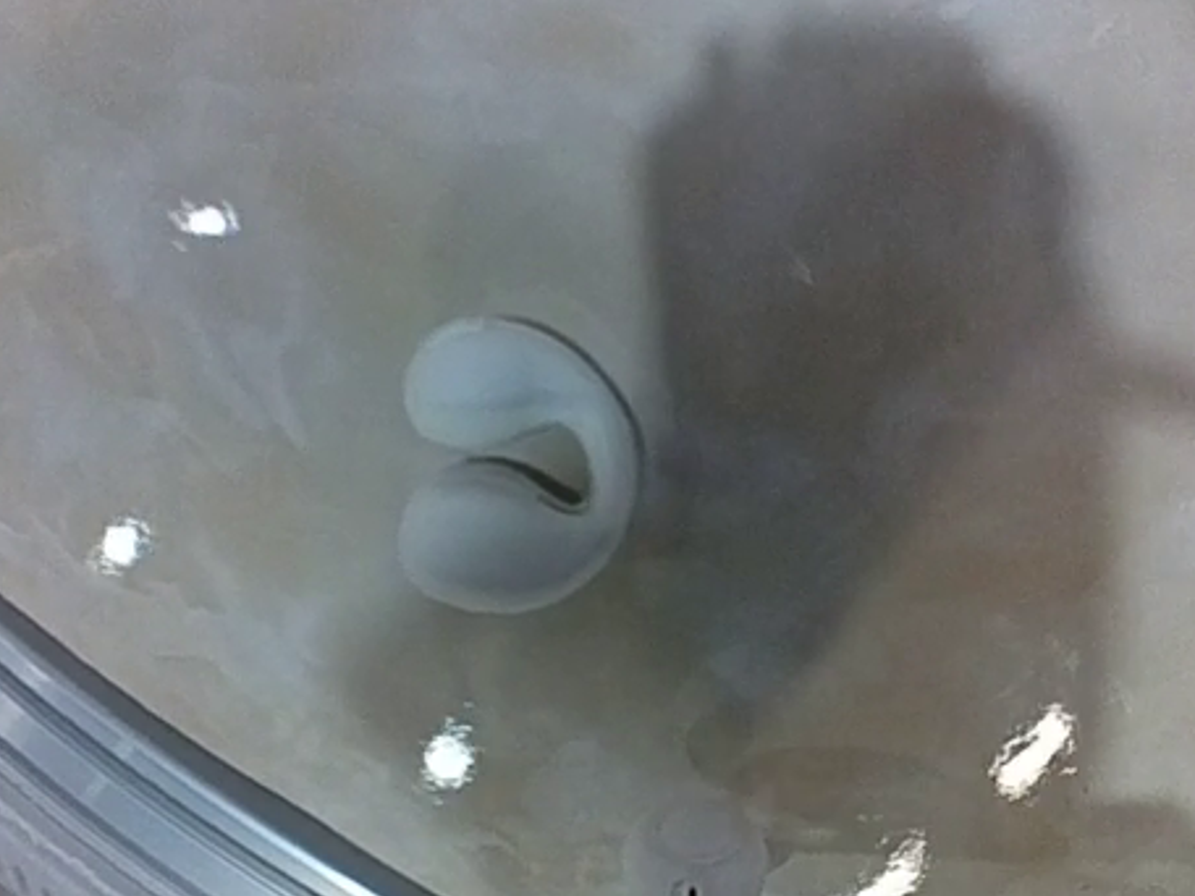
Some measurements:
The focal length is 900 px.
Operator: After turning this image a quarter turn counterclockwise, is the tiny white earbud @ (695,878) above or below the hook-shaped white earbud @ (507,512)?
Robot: above
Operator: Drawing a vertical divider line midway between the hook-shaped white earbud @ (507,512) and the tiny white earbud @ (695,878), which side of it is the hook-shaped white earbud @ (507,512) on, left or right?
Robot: left
